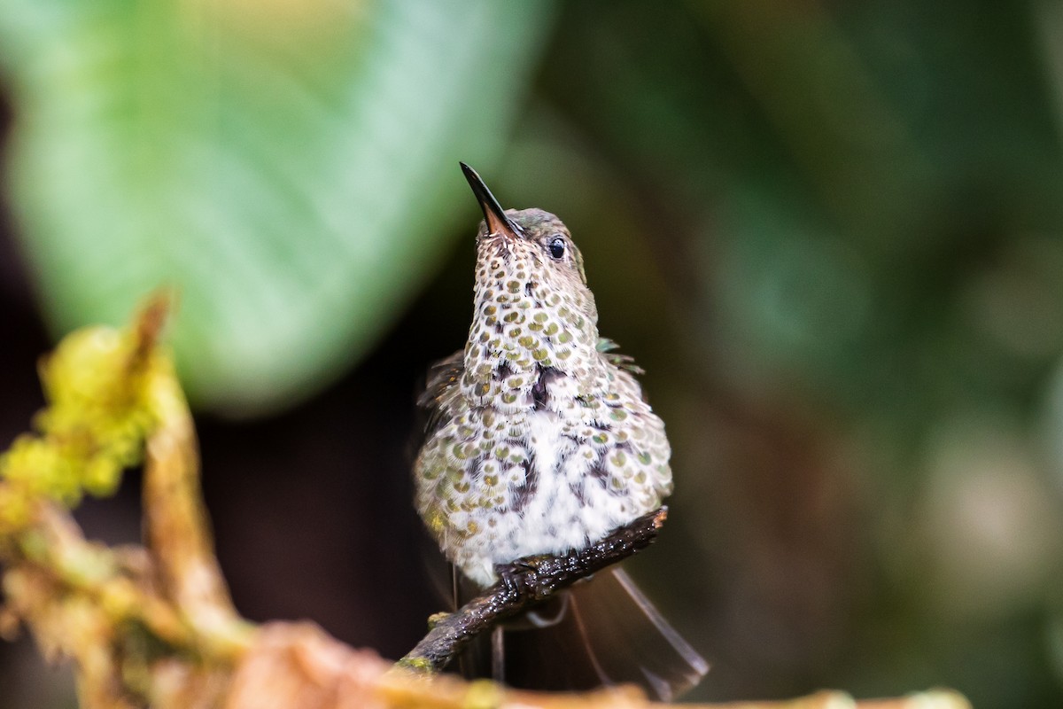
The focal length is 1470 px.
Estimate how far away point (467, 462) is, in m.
0.21
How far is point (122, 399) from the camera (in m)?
0.31
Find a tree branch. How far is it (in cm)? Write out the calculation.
Pixel: (526, 590)
Opposite edges: (399, 662), (666, 511)
Size in the image = sqrt((666 - 399)^2 + (662 - 511)^2) = 307 px
Actual size: about 4.5 cm
Distance from the camera = focal length * actual size / size in the image = 1470 * 4.5 / 307 = 21.5 cm
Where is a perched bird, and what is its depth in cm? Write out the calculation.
Pixel: (549, 452)
Opposite edges: (469, 167), (601, 681)
Size in the image = sqrt((601 - 469)^2 + (681 - 167)^2) = 531 px
Actual size: about 7.9 cm
Distance from the camera = focal length * actual size / size in the image = 1470 * 7.9 / 531 = 21.9 cm
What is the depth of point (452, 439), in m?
0.22
